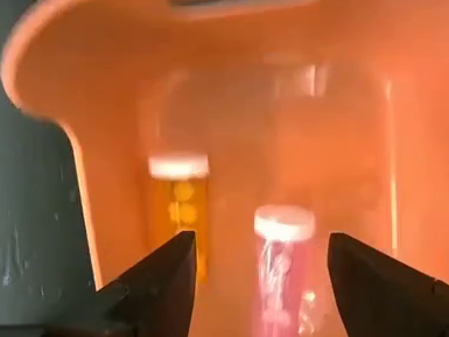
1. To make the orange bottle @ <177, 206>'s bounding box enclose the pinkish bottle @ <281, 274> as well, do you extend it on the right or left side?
right
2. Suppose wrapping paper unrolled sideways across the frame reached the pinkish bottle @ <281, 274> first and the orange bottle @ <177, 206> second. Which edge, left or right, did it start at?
right
